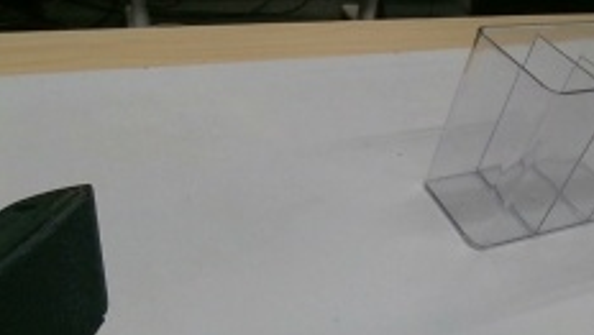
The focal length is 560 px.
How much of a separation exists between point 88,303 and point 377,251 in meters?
0.216

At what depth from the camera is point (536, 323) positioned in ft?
0.857

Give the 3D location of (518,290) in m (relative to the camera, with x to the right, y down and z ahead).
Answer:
(0.114, 0.063, 0.276)

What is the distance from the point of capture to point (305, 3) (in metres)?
1.976

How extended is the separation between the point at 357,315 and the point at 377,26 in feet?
1.164

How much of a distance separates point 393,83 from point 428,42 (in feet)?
0.441

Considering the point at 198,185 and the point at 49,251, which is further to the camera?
the point at 198,185

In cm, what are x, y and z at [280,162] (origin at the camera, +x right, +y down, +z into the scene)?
(-0.9, -0.3, 33.5)

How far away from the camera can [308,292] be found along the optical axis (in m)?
0.262

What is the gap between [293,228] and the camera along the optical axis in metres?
0.294

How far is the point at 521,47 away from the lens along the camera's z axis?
285mm

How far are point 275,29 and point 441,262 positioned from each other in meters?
0.299

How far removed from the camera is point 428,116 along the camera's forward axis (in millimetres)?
392

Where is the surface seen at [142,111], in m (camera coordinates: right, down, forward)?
(-0.096, -0.035, 0.358)

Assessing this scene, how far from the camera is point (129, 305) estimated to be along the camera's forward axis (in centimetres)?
24.6

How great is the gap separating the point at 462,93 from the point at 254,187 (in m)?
0.124

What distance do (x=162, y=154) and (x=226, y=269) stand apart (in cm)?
9.4

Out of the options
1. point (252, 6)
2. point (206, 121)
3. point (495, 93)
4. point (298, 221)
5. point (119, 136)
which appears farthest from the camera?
point (252, 6)

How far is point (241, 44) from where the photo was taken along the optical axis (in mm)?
480

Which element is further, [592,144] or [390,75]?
[390,75]

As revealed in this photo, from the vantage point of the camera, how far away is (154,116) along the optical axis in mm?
355

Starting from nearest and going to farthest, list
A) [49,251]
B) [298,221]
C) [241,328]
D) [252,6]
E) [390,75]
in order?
[49,251] → [241,328] → [298,221] → [390,75] → [252,6]
